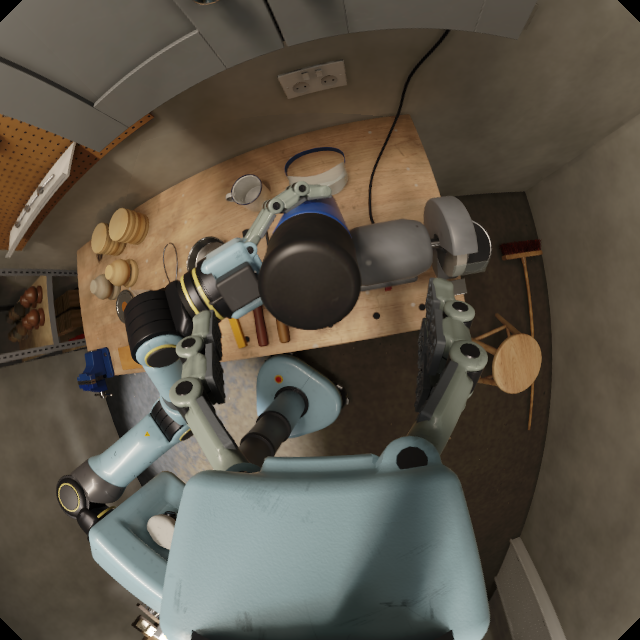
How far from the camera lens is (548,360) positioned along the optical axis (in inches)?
51.99

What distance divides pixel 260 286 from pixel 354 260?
0.204 ft

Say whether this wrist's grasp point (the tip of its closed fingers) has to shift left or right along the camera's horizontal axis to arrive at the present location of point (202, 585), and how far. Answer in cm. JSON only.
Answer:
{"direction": "left", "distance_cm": 2.2}

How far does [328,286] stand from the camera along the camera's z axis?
0.165 metres

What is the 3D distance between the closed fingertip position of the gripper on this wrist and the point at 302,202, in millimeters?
141

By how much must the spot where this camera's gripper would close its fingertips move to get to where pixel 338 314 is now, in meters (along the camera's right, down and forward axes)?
(0.012, -0.002, 0.031)

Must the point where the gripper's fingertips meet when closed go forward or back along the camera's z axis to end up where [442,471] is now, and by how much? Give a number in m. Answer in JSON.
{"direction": "back", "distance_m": 0.098}

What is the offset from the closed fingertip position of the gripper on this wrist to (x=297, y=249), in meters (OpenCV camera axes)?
(-0.013, -0.040, 0.005)

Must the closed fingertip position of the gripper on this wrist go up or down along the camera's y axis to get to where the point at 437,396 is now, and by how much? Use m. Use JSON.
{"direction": "down", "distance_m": 0.024}

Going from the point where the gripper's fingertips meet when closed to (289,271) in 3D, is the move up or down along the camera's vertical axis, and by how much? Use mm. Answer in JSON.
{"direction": "up", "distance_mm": 28}

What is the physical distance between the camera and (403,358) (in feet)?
4.952

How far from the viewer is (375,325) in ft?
2.152

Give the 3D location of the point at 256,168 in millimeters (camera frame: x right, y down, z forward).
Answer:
(-187, -446, 672)

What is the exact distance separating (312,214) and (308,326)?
0.087 metres

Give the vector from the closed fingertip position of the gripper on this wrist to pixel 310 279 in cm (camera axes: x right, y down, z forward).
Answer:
(-0.6, -2.3, 1.6)

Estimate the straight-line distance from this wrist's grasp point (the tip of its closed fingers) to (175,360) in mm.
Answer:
191

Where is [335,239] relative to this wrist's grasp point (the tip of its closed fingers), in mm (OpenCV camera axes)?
(10, -49, 15)

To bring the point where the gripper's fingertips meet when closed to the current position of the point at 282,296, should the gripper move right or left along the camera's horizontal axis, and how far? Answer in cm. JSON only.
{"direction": "left", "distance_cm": 2.4}

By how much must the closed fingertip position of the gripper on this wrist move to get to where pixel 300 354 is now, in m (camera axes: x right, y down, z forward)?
(-0.121, 0.215, 1.473)

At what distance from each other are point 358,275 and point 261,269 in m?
0.061
